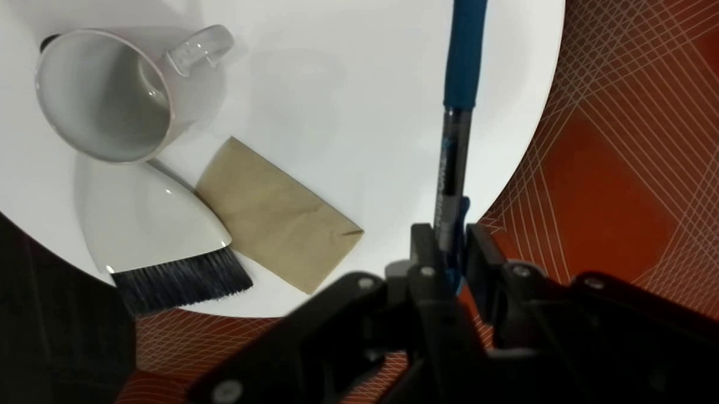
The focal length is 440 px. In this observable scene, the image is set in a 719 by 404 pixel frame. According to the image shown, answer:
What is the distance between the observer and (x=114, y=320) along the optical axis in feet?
5.32

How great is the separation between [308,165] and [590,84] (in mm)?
497

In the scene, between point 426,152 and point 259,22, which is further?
point 426,152

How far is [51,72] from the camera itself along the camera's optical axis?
0.29 m

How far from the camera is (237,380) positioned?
86 mm

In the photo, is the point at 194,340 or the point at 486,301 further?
the point at 194,340

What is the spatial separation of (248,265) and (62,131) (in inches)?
9.10

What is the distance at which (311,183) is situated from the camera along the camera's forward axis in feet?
1.45

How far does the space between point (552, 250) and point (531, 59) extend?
49.6 cm

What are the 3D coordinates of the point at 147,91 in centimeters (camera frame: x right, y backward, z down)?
(-19.0, -39.6, -9.9)

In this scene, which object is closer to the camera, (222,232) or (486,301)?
(486,301)

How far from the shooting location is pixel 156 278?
47.6cm

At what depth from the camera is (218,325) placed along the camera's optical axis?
98.3cm

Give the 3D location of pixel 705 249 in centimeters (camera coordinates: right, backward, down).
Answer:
(62.2, -77.2, 8.6)

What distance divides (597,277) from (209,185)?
38.9 centimetres

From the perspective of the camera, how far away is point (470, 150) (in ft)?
1.41

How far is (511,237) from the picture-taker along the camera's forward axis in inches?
31.12

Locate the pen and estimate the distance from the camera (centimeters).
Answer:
(460, 78), 14.8 centimeters
